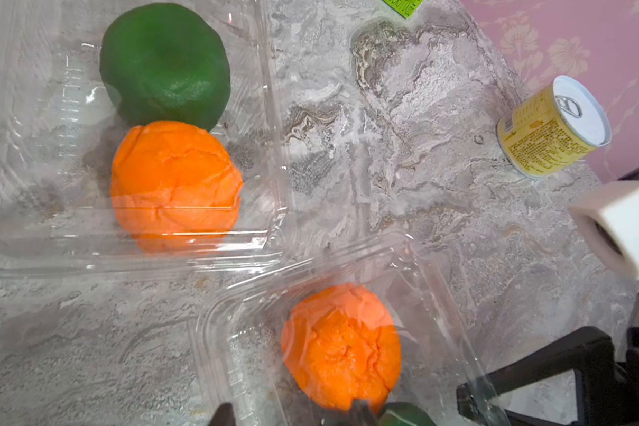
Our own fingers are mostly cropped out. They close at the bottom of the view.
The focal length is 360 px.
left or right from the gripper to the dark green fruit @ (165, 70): left
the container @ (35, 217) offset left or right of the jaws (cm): left 13.7
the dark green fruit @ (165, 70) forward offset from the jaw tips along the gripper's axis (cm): 13.6
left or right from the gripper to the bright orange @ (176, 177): left
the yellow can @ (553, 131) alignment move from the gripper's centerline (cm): right 24.2, then up 0.3
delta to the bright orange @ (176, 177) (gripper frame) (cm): left 5.4, then up 2.9, then forward 9.1
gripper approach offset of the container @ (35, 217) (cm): 10.6
